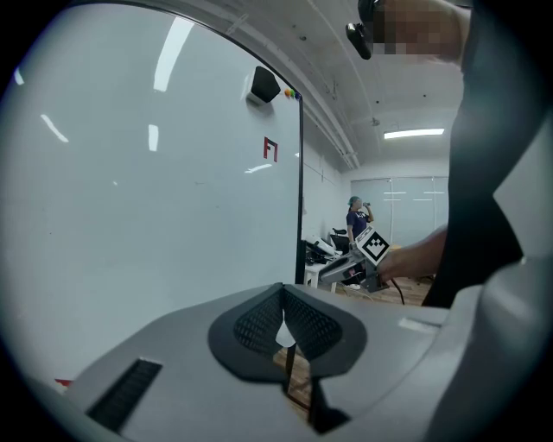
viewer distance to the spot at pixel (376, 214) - 113.5 in
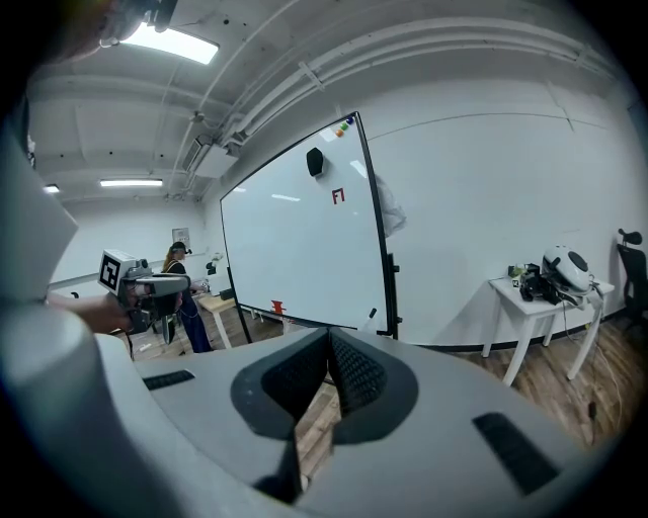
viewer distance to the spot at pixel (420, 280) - 48.9 in
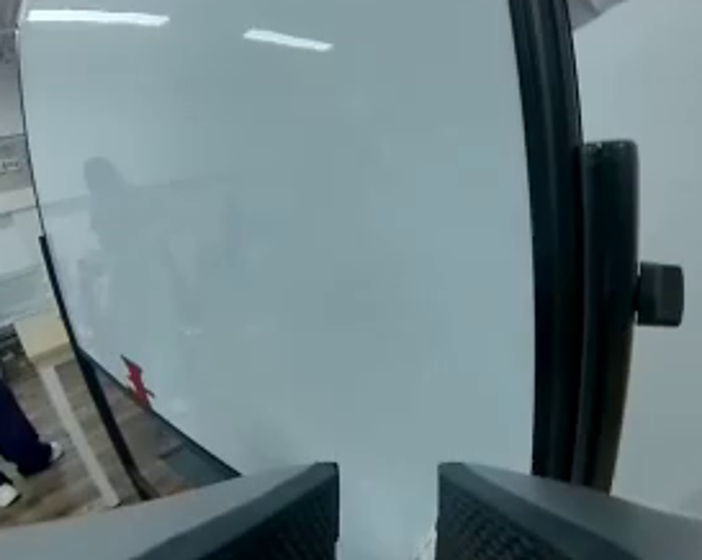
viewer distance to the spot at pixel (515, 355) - 6.6 in
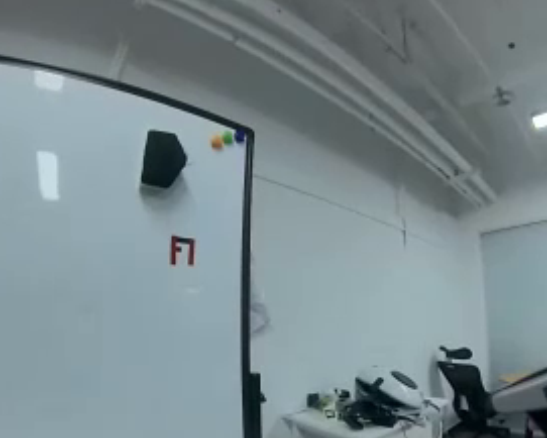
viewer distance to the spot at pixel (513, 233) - 116.0 in
